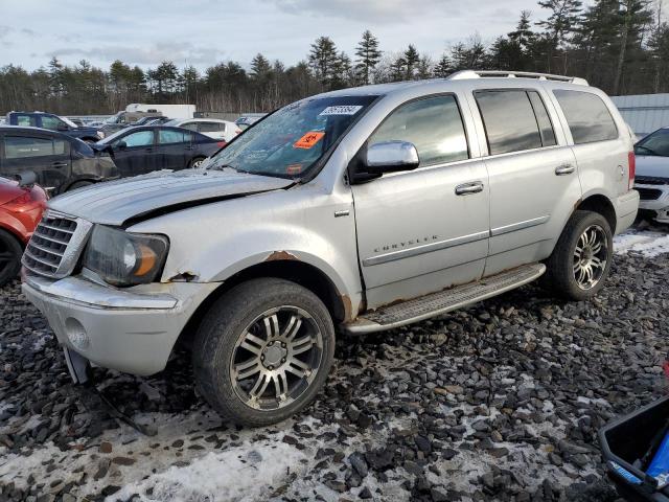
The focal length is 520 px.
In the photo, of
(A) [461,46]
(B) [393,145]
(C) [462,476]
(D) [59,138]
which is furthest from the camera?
(A) [461,46]

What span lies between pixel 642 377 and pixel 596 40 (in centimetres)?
4791

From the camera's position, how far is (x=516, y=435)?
9.00 feet

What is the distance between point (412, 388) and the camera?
3.21 meters

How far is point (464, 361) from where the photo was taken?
11.7 feet

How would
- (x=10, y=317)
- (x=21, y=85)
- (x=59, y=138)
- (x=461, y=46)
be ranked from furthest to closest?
1. (x=21, y=85)
2. (x=461, y=46)
3. (x=59, y=138)
4. (x=10, y=317)

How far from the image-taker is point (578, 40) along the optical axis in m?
44.6

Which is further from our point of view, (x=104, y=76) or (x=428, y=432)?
(x=104, y=76)

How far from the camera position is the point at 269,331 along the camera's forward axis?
9.07ft

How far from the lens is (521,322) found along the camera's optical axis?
13.9 feet

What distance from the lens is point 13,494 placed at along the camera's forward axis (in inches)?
91.7

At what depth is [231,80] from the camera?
226ft

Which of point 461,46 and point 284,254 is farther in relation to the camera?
point 461,46

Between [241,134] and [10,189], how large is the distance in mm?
2741

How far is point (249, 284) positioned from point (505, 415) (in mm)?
1596

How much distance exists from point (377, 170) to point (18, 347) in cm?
290

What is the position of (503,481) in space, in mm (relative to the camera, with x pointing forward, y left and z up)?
(2398, -775, -1058)

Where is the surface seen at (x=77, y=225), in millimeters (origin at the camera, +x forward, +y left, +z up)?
(2715, 1333, 133)

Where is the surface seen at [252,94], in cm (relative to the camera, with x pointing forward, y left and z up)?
(6531, 1026, 1953)

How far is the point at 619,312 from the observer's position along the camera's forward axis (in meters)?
4.46

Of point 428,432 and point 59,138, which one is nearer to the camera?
point 428,432

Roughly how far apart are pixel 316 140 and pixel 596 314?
2827 millimetres

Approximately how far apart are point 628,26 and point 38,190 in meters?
46.6
